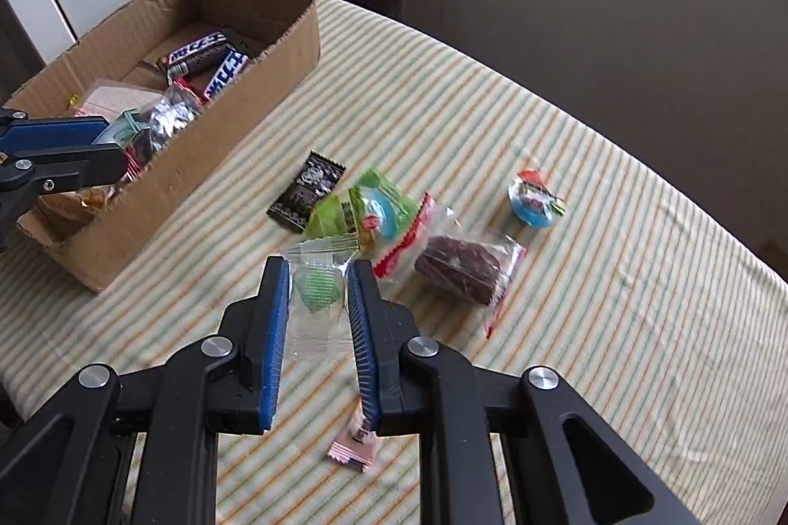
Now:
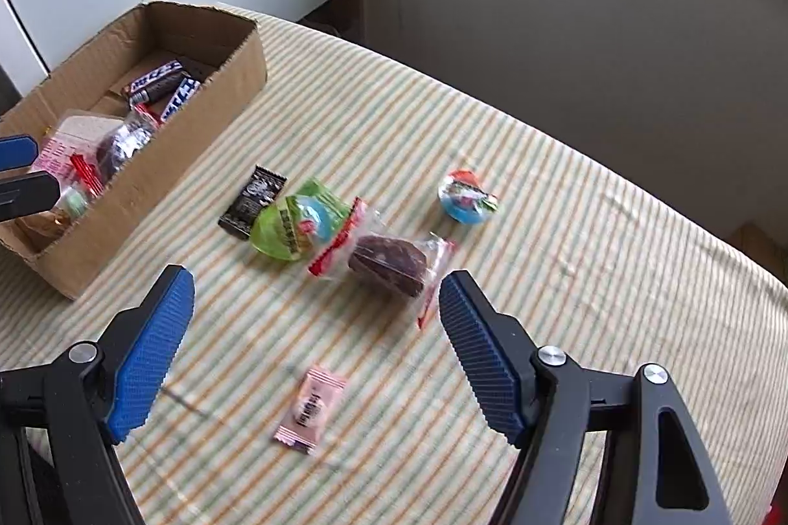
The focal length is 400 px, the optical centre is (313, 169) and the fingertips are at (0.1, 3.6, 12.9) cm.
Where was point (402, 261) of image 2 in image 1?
[477, 266]
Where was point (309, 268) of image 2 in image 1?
[373, 269]
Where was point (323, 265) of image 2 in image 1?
[388, 266]
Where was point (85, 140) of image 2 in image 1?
[117, 113]
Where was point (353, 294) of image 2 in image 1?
[416, 299]
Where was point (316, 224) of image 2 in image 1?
[380, 220]
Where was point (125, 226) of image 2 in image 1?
[161, 213]
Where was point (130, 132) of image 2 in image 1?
[170, 106]
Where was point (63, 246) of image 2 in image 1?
[92, 232]
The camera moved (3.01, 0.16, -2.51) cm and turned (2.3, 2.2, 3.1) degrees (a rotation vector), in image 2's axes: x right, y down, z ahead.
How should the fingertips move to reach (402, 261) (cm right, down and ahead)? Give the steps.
Match in image 1: (477, 266)
Lens distortion: too large to triangulate
Depth by eye ≈ 21.3 cm
Right of the camera ≈ 4.9 cm
Down from the camera ≈ 5.1 cm
From the fingertips = (right, down, depth) - fingertips = (4.9, 5.1, 21.3) - (0.1, 3.6, 12.9) = (4.8, 1.5, 8.4) cm
Between the fingers? no
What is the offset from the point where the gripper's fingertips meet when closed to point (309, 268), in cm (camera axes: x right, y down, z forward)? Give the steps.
Match in image 1: (373, 269)
Lens distortion: small
With the camera's turn undone = (373, 269) rotated by (-2.3, -2.2, -3.1) degrees = (364, 283)
Shift in x = 364 - 309 = 55 px
Pixels from centre = 364 - 313 = 51 px
Depth = (focal length × move right - pixels from centre × move ahead) / shift = (400 × 3.01 - 51 × (-2.51)) / 55 = (1204 - (-128.01)) / 55 = 1332.01 / 55 = 24.2 cm
Right of the camera = (x - centre x) × depth / focal length = (309 - 313) × 24.2 / 400 = -0.2 cm
Down from the camera = (y - centre y) × depth / focal length = (268 - 169) × 24.2 / 400 = 6.0 cm
From the fingertips = (right, down, depth) - fingertips = (-0.2, 6.0, 24.2) - (0.1, 3.6, 12.9) = (-0.3, 2.4, 11.3) cm
Between the fingers? no
